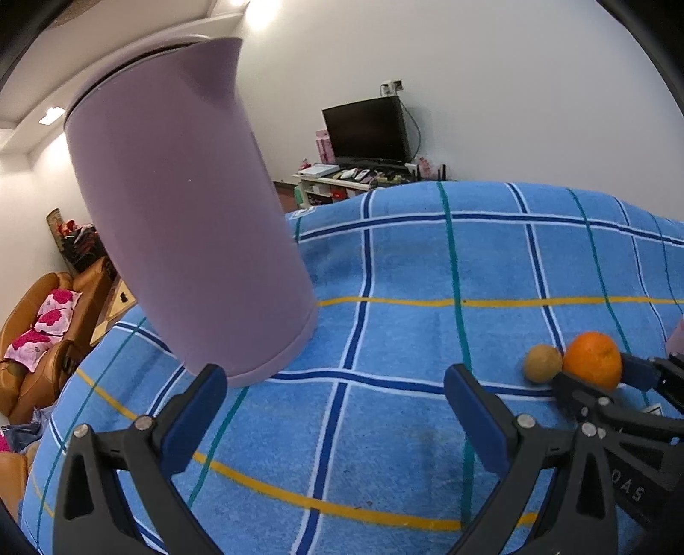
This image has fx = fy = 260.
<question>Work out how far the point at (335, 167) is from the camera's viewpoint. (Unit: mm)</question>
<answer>1934</answer>
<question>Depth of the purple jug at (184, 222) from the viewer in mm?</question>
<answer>115</answer>
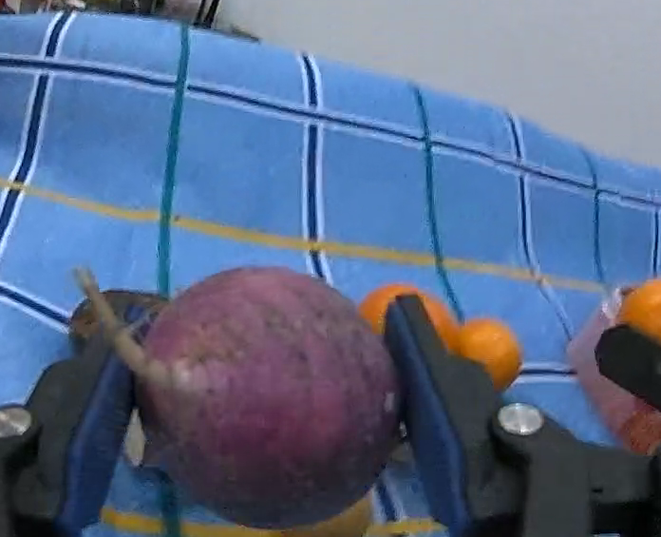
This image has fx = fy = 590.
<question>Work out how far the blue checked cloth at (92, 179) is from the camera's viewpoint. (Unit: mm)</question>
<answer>276</answer>
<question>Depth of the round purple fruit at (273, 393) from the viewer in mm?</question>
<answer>88</answer>
